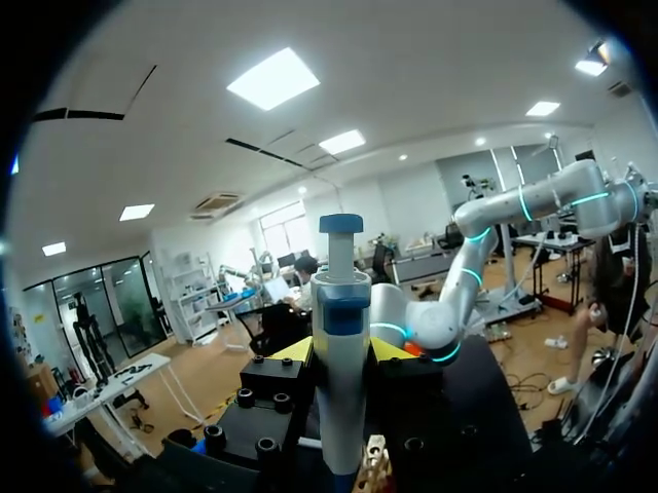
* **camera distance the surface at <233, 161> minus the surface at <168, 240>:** -1.20 m
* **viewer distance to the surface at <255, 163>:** 2.84 m
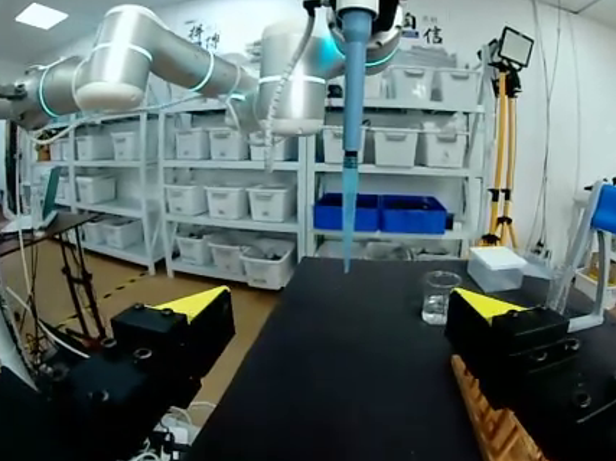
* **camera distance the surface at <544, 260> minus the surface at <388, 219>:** -1.22 m
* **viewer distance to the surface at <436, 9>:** 1.89 m
